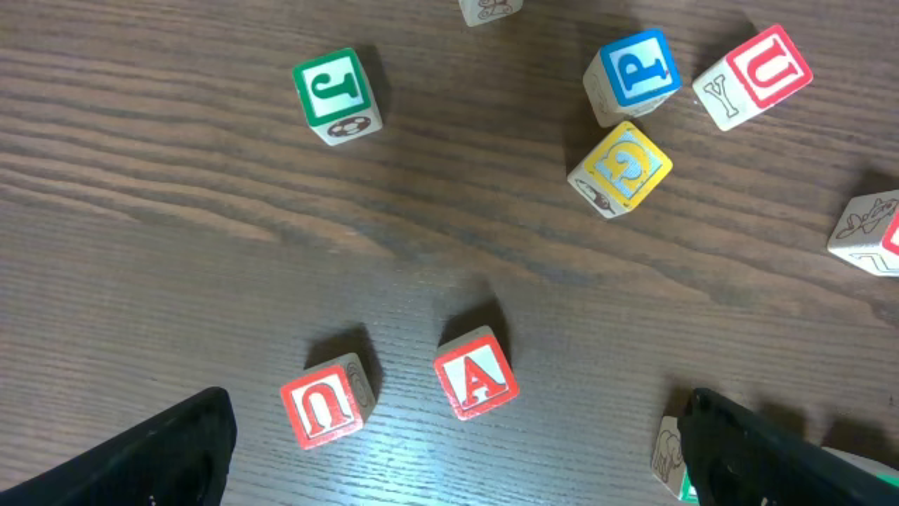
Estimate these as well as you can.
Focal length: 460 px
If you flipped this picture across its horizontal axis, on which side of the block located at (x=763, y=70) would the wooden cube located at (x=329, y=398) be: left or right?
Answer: Left.
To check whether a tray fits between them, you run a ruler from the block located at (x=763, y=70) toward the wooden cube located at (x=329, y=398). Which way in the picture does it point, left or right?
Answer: Left.
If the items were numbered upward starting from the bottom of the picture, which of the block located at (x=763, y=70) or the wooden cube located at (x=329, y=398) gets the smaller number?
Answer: The wooden cube.
